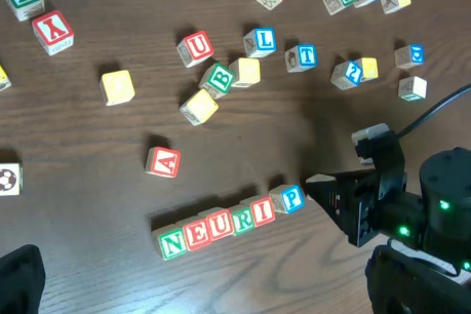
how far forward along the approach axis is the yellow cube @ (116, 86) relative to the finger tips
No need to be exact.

0.29 meters

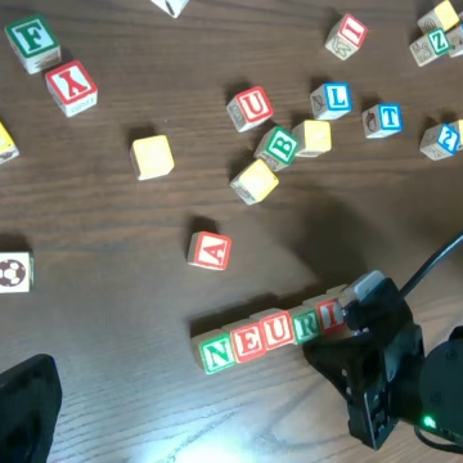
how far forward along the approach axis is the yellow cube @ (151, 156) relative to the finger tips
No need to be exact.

0.29 meters

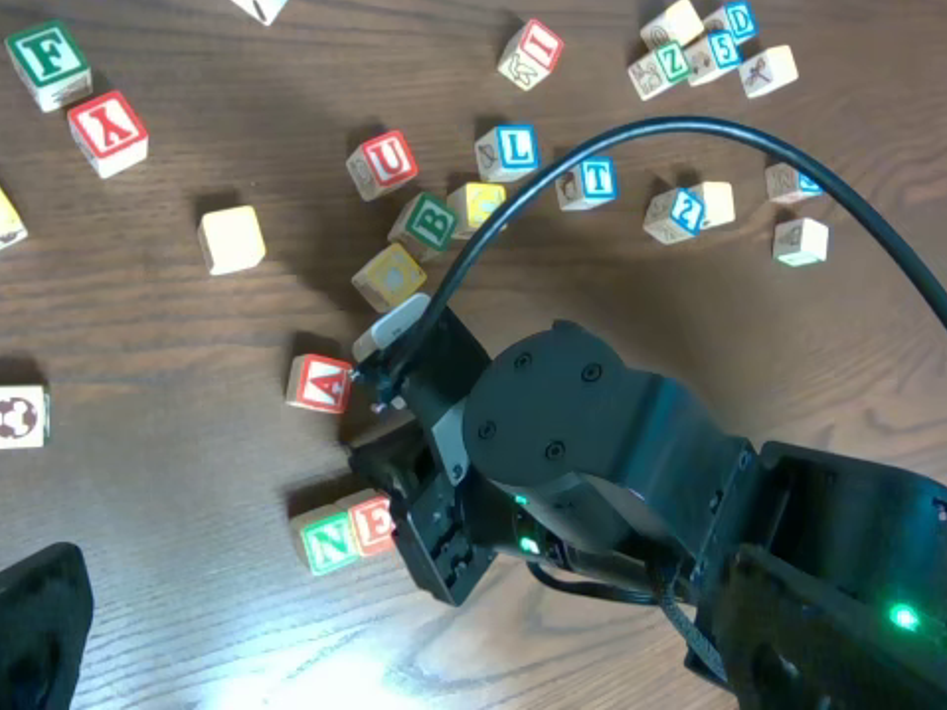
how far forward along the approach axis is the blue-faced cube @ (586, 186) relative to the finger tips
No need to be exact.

0.40 meters

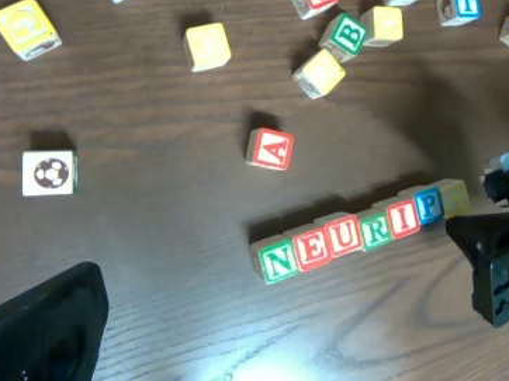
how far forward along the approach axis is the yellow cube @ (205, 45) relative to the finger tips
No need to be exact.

0.29 meters

